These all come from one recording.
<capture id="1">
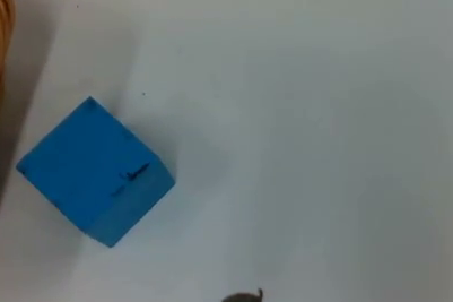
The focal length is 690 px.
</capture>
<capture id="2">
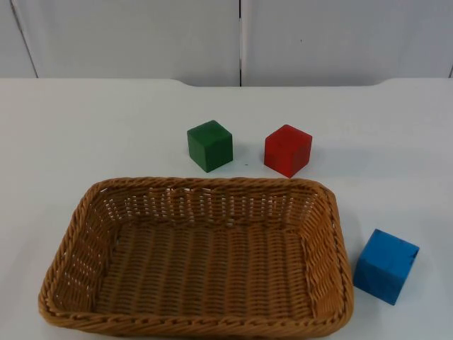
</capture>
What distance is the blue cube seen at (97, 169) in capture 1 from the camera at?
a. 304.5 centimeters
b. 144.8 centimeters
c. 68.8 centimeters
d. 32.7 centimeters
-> d. 32.7 centimeters
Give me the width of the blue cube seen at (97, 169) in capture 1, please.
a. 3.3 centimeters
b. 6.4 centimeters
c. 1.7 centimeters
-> b. 6.4 centimeters
